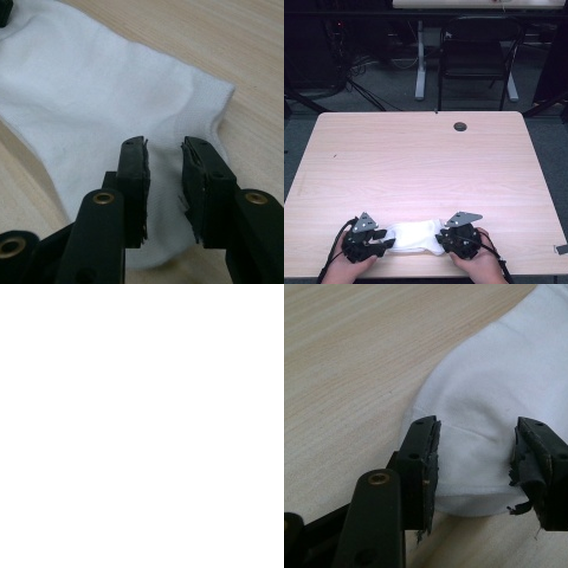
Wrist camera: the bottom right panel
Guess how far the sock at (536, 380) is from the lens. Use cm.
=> Around 12.5 cm.
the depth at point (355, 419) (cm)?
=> I'd estimate 12.2 cm.
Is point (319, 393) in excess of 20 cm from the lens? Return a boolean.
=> False
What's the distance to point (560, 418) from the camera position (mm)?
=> Around 115 mm.
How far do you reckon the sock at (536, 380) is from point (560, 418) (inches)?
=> I get 0.9 in.
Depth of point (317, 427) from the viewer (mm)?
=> Somewhere near 119 mm.
